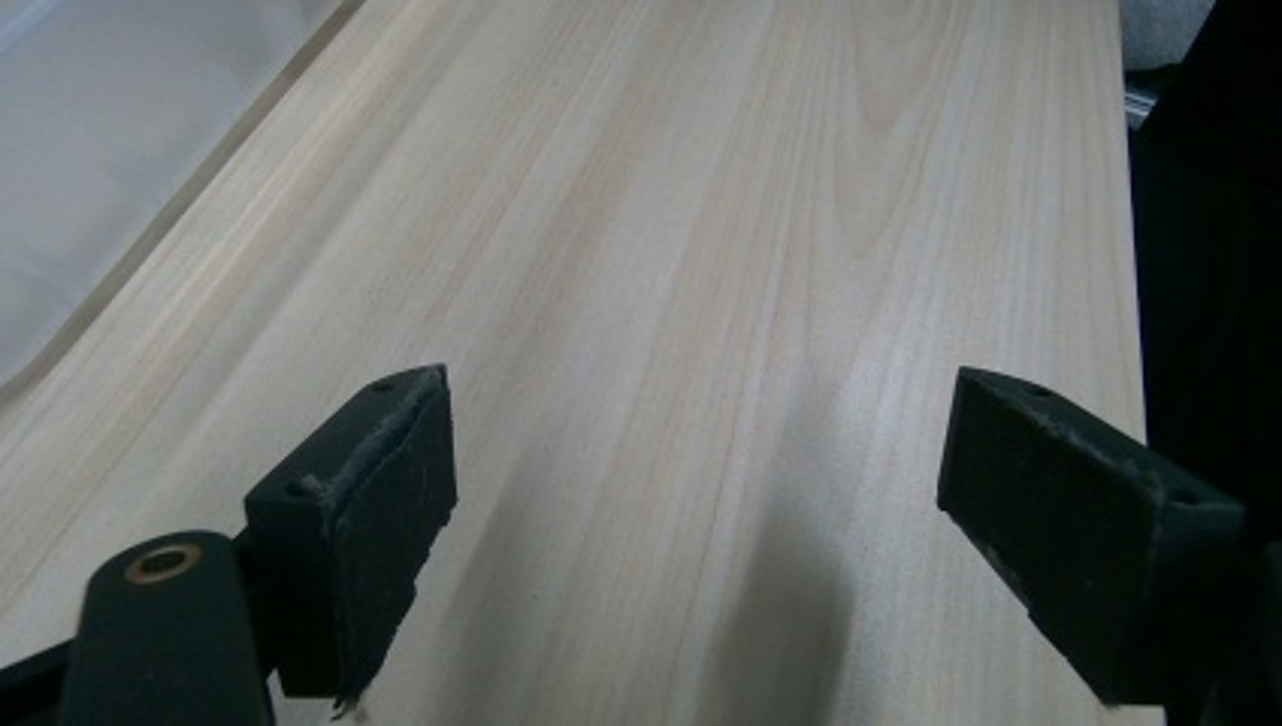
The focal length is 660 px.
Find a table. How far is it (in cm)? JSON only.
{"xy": [724, 228], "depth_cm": 15.5}
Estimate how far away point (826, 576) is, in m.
0.121
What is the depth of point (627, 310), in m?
0.142
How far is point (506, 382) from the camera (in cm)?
13.1
